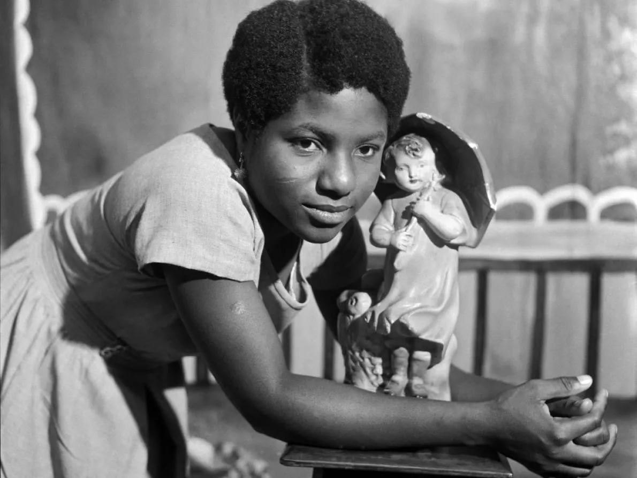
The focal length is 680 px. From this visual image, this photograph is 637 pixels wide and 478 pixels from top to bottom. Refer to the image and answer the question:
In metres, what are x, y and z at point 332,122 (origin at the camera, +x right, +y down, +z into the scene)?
(0.02, -0.12, 0.73)

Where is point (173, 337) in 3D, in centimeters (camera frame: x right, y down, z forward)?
(-19, 13, 90)

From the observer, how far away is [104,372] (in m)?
0.92

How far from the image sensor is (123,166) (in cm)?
175

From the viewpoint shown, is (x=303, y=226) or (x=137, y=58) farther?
(x=137, y=58)

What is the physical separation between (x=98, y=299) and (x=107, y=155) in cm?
93

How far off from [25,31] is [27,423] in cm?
114

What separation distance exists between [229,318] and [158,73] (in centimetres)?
114

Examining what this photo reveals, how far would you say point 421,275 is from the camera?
2.73 ft

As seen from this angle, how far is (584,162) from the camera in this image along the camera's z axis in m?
1.74

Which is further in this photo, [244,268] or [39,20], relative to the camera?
[39,20]

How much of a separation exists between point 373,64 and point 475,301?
124 cm

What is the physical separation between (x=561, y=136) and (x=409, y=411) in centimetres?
121

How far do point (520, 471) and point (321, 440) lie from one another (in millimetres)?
1266

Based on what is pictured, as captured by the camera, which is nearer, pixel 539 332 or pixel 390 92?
pixel 390 92

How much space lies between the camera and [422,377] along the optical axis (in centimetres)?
85

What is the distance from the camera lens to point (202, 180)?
0.75 meters

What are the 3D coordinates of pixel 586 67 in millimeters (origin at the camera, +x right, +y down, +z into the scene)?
(670, -428, 1697)

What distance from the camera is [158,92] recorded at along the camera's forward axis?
1.71m

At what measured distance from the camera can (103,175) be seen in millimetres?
1756

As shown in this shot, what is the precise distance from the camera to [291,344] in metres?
1.88
